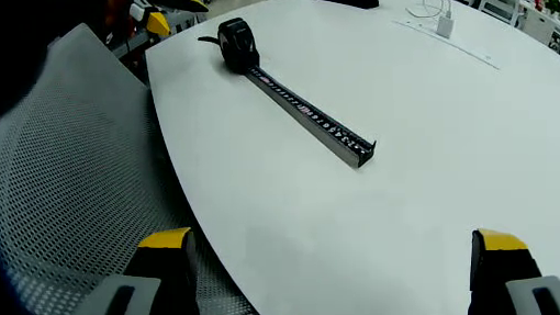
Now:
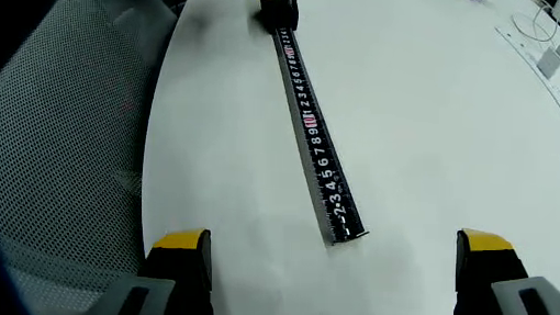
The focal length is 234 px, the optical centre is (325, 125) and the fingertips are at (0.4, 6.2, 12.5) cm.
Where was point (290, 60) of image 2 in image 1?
[269, 84]
